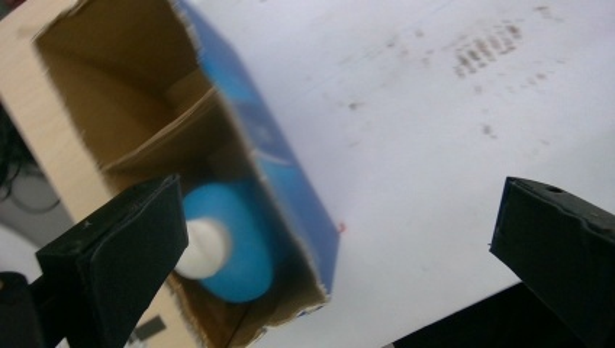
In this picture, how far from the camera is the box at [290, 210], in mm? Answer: approx. 208 mm
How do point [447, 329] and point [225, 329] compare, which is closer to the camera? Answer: point [225, 329]
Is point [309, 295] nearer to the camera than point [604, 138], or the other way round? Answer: point [309, 295]
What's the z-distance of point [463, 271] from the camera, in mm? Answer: approx. 342 mm
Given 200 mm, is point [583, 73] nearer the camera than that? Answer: no
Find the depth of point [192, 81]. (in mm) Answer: approx. 351 mm
